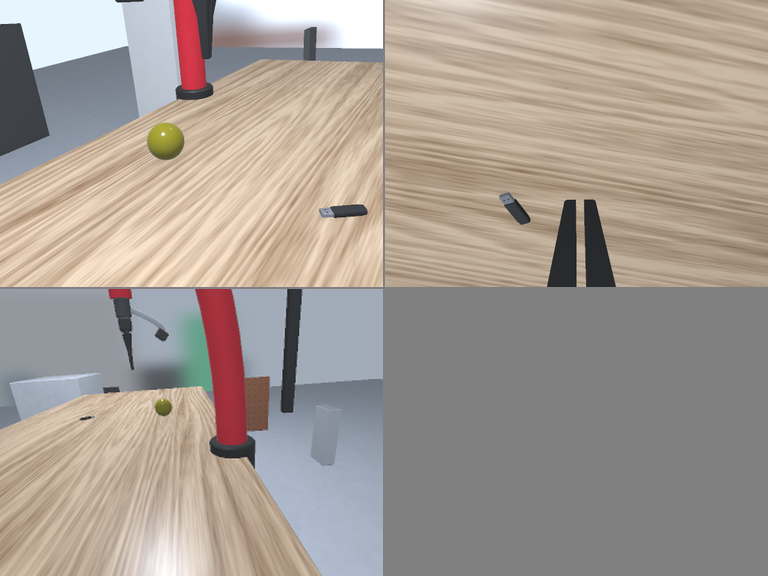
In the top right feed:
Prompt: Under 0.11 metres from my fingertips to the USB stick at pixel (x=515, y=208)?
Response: No.

